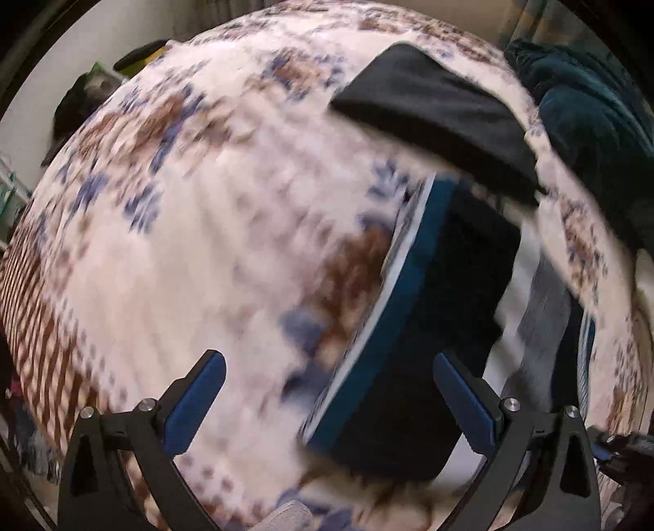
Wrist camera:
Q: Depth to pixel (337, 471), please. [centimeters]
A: around 14.9 cm
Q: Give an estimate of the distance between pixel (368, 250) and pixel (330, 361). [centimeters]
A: around 8.9 cm
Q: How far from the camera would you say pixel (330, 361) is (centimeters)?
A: around 16.7 cm
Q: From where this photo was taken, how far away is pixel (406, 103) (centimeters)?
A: around 22.4 cm
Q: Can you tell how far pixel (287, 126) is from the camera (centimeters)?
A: around 23.0 cm
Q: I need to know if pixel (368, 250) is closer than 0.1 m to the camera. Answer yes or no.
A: no
